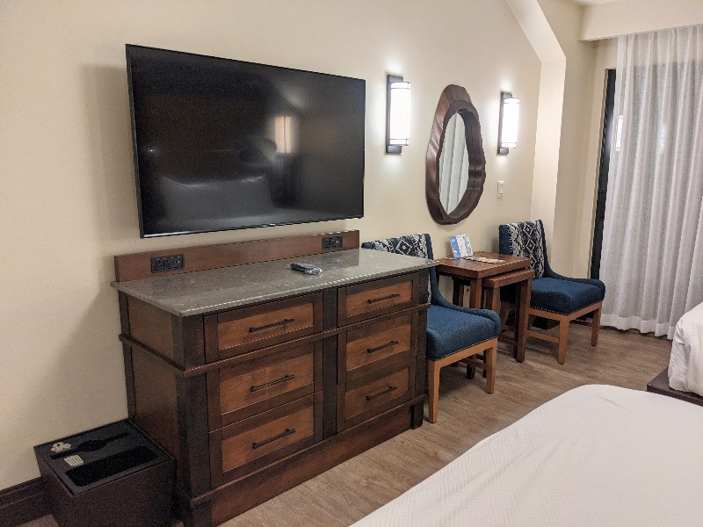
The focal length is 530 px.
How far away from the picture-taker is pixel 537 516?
3.67 feet

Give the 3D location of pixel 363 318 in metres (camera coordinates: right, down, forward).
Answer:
(0.05, 0.24, 2.35)

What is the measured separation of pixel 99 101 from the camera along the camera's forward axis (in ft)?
6.68

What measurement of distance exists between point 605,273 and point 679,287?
0.55 m

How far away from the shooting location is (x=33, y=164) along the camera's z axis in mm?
1913

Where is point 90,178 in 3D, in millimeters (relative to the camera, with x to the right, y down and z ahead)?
(-1006, -327, 2051)

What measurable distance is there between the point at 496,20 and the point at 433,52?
2.57 ft

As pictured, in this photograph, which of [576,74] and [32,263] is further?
[576,74]

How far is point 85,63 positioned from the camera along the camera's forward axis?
1.98 metres

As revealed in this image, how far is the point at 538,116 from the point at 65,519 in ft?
13.4

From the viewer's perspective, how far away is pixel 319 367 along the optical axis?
2.21 m

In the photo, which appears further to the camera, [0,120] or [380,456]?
[380,456]

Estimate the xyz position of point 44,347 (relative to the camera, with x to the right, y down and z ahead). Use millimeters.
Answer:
(-1163, 318, 2012)

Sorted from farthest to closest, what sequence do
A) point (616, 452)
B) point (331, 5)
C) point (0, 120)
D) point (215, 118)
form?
point (331, 5), point (215, 118), point (0, 120), point (616, 452)

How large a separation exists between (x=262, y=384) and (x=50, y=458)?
788 mm

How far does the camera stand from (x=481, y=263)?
342 centimetres

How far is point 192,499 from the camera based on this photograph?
1.88 m

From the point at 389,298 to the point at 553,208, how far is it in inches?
94.4

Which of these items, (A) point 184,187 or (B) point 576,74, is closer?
(A) point 184,187

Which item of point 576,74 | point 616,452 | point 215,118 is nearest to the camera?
point 616,452

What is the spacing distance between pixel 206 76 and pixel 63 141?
23.2 inches

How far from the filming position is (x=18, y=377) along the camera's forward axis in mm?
1967

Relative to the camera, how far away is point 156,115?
1999 millimetres
